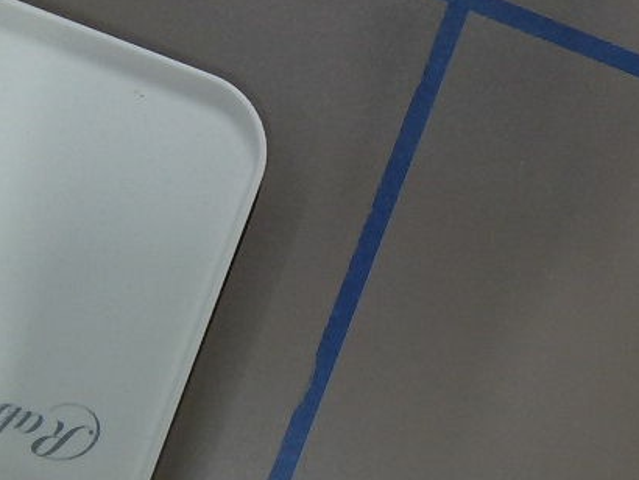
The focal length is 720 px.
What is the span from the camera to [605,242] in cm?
33.4

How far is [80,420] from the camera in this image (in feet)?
1.063

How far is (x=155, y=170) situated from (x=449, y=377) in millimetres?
165

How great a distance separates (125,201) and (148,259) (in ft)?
0.091

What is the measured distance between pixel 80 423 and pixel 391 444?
0.142m

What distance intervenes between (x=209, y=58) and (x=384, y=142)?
0.088 m

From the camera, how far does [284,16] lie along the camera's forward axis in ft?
1.098

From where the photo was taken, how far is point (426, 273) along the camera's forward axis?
0.332 metres

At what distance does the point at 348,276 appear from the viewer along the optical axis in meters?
0.331

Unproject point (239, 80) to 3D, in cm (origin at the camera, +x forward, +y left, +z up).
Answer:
(33.4, 3.6, 7.3)

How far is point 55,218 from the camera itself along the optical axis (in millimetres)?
327

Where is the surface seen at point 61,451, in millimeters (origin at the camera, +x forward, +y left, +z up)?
(323, 116, -95)

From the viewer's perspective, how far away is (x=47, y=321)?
325 mm

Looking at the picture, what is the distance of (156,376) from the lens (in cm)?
32.5

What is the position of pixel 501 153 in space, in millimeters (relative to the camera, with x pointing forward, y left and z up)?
(334, -85, 40)

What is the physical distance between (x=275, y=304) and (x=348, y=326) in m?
0.035

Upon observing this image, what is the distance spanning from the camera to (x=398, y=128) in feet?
1.096

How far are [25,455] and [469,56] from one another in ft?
0.891
